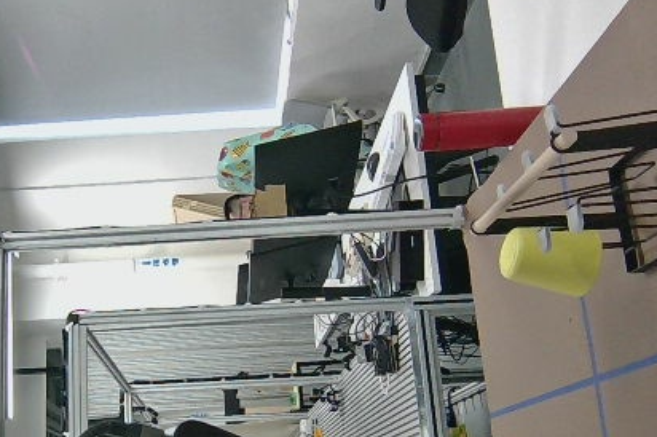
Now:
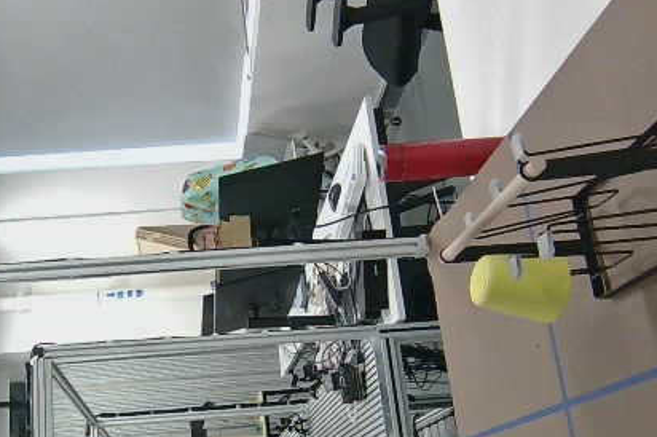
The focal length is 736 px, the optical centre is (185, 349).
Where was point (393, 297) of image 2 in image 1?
[428, 269]
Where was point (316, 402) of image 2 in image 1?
[349, 374]
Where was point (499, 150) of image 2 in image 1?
[537, 121]
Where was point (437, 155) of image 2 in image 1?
[475, 125]
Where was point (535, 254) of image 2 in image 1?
[564, 227]
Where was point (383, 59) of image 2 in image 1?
[427, 24]
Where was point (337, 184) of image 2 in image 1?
[375, 153]
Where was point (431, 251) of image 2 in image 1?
[466, 222]
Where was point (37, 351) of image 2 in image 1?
[72, 318]
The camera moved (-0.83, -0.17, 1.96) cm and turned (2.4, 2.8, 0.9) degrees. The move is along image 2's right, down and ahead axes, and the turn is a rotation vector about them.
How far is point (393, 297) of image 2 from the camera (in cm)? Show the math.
Same point in image 1: (428, 269)
Lens distortion: small
With the camera's turn undone = (428, 269) rotated by (-2.4, -2.8, -0.9) degrees = (387, 298)
Disparity in x = 387 - 393 = -6 px, too small to triangulate
Depth by eye: about 200.0 cm
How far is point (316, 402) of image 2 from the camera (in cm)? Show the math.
Same point in image 1: (349, 374)
Lens distortion: small
With the camera's turn undone = (349, 374) rotated by (-2.4, -2.8, -0.9) degrees = (313, 402)
Disparity in x = 313 - 316 = -3 px, too small to triangulate
Depth by eye: about 293.3 cm
